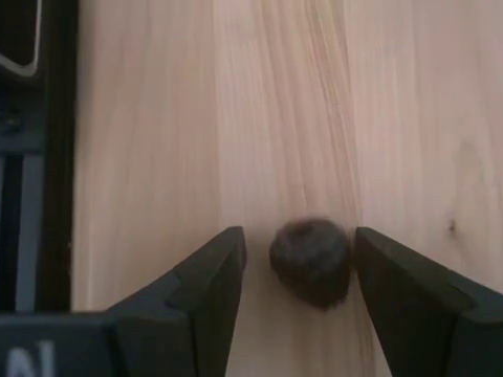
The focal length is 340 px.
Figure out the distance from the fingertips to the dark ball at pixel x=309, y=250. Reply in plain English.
Looks like 0.011 metres.

